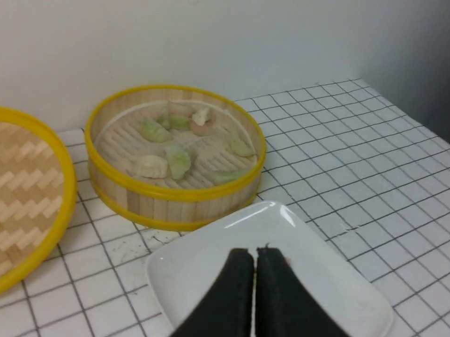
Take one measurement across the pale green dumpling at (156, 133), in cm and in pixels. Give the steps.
Actual size ≈ 4.5 cm
Edge pixels: (141, 125), (167, 140)
Size in pixels = √((167 - 141)² + (140 - 125)²) = 30 px
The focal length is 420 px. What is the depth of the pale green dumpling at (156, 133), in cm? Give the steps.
Depth = focal length × actual size / size in pixels = 420 × 4.5 / 30 = 63.0 cm
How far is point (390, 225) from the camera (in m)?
0.659
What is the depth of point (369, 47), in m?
0.971
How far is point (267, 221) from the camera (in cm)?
59.5
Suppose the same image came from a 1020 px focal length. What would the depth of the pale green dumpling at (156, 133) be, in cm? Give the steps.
Depth = focal length × actual size / size in pixels = 1020 × 4.5 / 30 = 153.0 cm
